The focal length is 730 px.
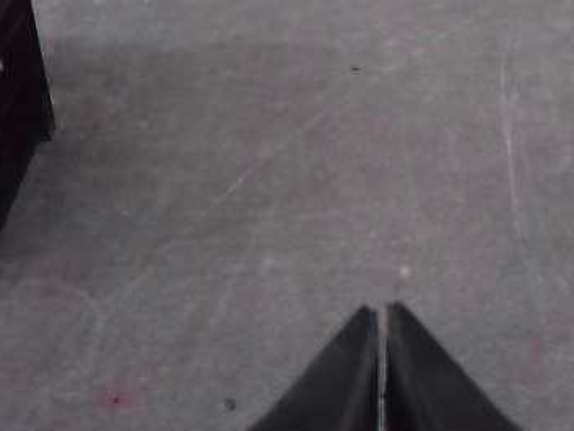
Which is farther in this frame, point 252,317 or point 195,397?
point 252,317

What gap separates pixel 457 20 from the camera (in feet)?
1.692

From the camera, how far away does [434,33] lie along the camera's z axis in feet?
1.626

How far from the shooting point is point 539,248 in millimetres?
317

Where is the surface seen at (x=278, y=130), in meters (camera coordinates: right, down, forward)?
(-0.004, -0.045, 0.391)

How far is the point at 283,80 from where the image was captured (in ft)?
1.428

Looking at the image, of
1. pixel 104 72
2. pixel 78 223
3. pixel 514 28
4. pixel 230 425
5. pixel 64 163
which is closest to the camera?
pixel 230 425

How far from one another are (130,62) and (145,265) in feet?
0.601

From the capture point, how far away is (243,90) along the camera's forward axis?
1.394 ft

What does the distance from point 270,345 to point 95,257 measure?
0.086 metres

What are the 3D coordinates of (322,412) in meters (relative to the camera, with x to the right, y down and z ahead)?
(0.004, 0.023, 0.089)

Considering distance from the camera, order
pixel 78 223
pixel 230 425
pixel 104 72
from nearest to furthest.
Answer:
1. pixel 230 425
2. pixel 78 223
3. pixel 104 72

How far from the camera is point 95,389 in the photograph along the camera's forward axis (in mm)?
261

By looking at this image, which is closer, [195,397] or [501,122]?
[195,397]

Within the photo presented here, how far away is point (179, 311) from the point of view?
11.37 inches

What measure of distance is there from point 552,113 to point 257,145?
173 mm

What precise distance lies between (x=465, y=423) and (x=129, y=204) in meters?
0.273

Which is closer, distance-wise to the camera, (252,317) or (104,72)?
(252,317)

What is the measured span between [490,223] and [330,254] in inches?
3.05

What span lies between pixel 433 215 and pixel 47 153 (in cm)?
18.7

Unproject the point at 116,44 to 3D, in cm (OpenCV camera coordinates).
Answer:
(-10.5, -10.6, 46.7)

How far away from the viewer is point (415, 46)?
478 millimetres

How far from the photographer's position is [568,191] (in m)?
0.351
